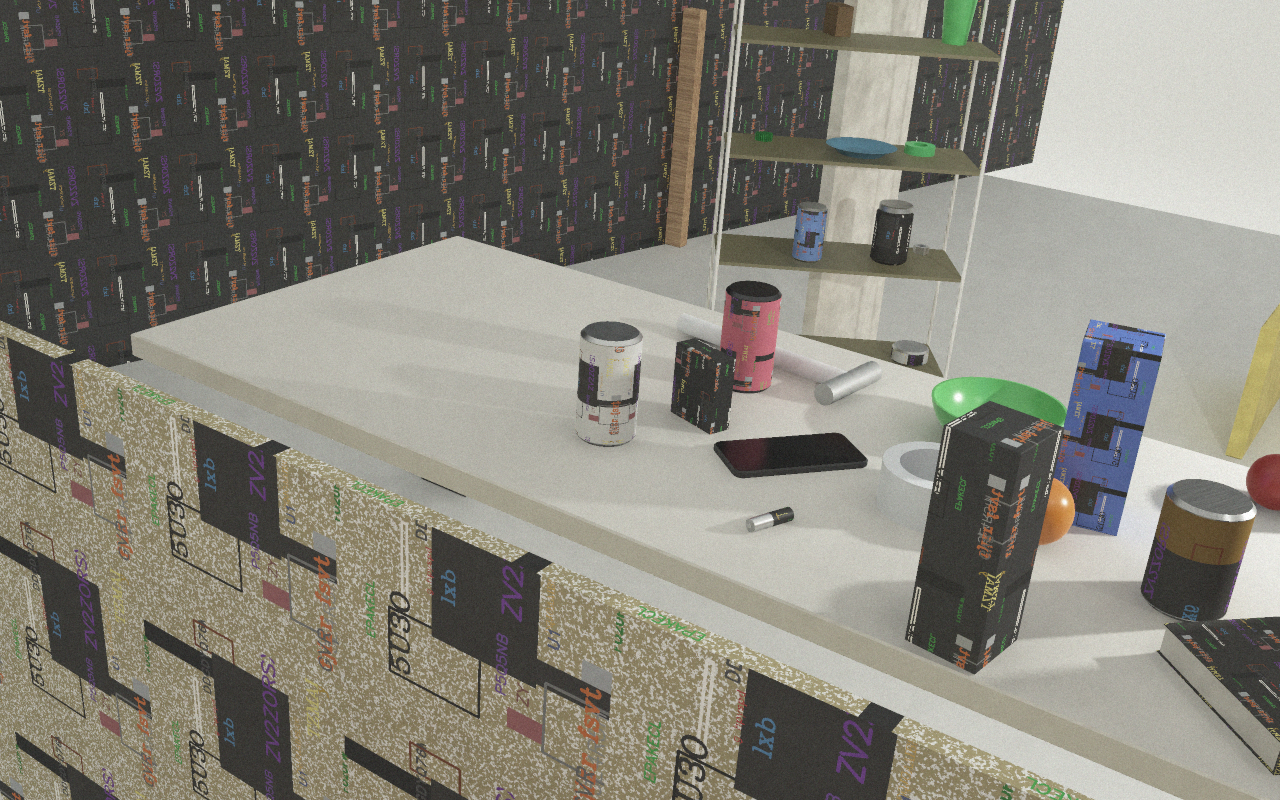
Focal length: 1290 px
estimated depth of the point at (873, 147):
2.83 metres.
camera range to the battery @ (769, 519):
1.24 metres.
measured depth of the point at (809, 659):
2.30 metres.
the hammer @ (798, 364) depth:
1.59 metres.
